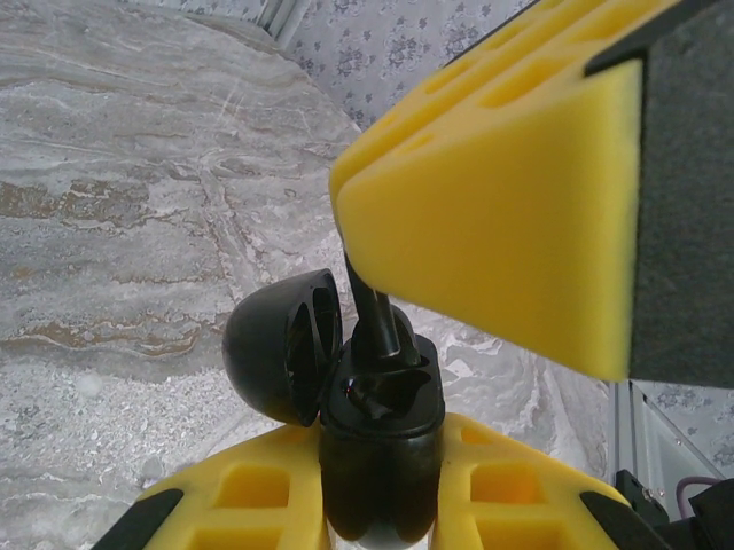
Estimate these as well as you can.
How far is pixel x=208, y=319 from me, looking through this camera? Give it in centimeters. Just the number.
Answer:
29.6
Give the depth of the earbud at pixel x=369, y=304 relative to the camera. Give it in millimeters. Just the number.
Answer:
78
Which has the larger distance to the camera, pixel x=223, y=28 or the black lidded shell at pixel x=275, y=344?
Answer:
pixel x=223, y=28
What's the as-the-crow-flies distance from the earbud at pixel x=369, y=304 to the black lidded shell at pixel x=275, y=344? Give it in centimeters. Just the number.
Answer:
1.9
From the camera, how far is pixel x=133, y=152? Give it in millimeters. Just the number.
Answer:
345
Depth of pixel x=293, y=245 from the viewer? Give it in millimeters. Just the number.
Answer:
393
